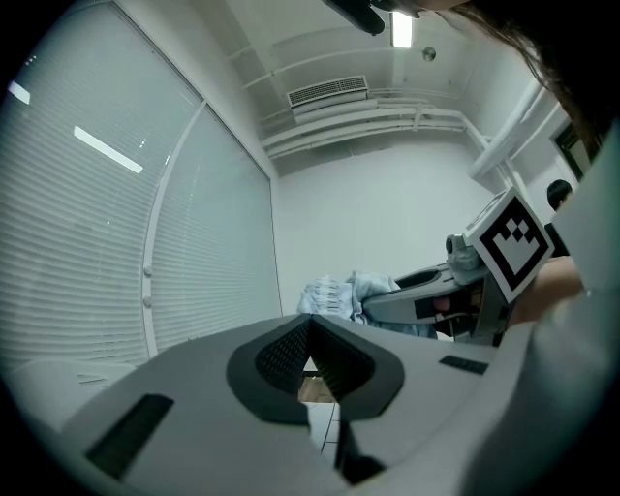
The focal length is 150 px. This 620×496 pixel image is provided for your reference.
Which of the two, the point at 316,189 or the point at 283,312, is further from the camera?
the point at 316,189

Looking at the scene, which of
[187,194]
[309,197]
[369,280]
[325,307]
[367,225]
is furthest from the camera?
[309,197]

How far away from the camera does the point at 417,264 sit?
1249 mm

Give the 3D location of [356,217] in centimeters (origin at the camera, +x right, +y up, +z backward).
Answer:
(49.2, 30.5, -149.8)

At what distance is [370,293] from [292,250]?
137.9 cm

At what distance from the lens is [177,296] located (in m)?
0.43

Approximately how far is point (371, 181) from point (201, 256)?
1806mm

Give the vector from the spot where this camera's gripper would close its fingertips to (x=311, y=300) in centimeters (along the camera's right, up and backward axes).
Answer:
(-0.7, 0.2, -2.3)

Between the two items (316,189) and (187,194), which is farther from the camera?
(316,189)

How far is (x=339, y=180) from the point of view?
1.69 metres

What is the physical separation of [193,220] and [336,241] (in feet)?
3.94

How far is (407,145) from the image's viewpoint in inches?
66.07

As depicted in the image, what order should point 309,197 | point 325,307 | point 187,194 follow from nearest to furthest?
point 325,307, point 187,194, point 309,197

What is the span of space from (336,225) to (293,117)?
154.0cm

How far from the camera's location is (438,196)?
4.547ft

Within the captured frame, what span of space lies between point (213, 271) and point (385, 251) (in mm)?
1405

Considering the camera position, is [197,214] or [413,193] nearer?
[197,214]

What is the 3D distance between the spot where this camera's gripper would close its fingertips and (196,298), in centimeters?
66.7

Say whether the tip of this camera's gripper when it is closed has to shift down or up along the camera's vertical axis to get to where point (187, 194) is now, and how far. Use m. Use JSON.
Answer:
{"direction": "up", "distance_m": 0.301}

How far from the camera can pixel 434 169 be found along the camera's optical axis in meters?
1.49

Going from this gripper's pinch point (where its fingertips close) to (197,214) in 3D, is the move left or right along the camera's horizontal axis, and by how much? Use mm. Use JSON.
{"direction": "left", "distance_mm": 565}

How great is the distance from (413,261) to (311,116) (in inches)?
74.36

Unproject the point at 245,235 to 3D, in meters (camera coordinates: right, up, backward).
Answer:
(-0.456, 0.072, -0.973)

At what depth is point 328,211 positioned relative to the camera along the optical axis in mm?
1577

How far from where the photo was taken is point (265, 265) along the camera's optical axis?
3.798 ft

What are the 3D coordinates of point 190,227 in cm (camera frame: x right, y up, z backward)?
(-55.2, 8.7, -55.8)

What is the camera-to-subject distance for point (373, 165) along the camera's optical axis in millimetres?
1676
